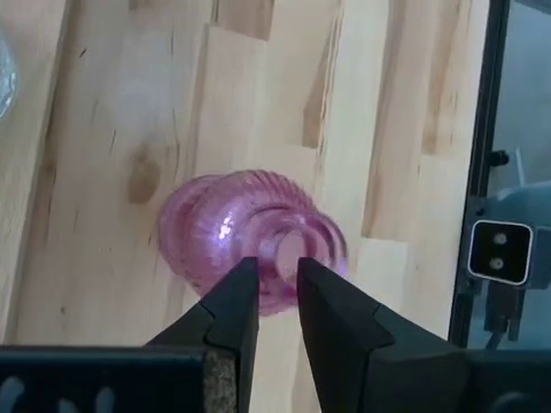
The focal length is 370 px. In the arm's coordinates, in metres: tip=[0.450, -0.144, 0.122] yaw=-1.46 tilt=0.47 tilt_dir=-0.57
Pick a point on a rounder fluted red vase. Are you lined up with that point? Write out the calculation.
Rounder fluted red vase: pixel (238, 216)
Spot straight below the gripper: (281, 273)
Gap right in the picture ≈ -0.008 m
Gap up in the picture ≈ 0.017 m
Picture right, in the arm's axes = (cos(yaw), sin(yaw)) = (cos(-1.46), sin(-1.46)) = (0.111, -0.994)
Picture up, in the arm's axes = (-sin(yaw), cos(yaw)) = (0.994, 0.111)
Move = gap right × picture right + gap up × picture up = -0.008 × (0.111, -0.994) + 0.017 × (0.994, 0.111) = (0.016, 0.010) m
Target = tip + move = (0.450, -0.144) + (0.016, 0.010) = (0.466, -0.134) m
Length of the move = √(0.016² + 0.010²) = 0.019 m
Lined up (within 0.02 m)? 0.019 < 0.02, so yes
